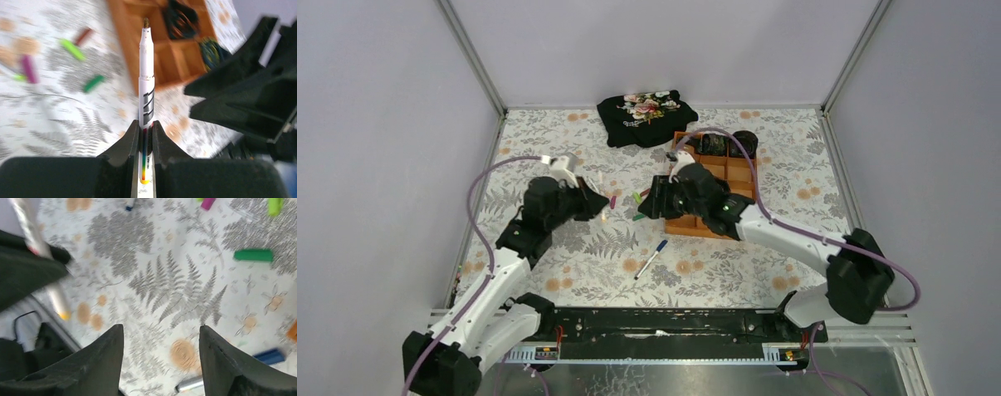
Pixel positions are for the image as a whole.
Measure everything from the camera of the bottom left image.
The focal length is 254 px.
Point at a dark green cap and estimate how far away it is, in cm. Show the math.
Location: (253, 255)
Endpoints: (234, 255), (273, 255)
Size in pixels = 273 − 234 = 39 px
Physical size ≈ 4.1 cm
Distance = focal length × physical size ÷ size in pixels = 254 × 4.1 ÷ 39 = 26.7 cm
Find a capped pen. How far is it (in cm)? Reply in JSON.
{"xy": [190, 384], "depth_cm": 31.4}
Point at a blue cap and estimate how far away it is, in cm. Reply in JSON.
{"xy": [269, 356], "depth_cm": 26.0}
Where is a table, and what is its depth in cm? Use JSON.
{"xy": [175, 291], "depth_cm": 34.2}
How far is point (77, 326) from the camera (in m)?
0.47
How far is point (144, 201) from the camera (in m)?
0.38
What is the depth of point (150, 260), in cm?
36.9
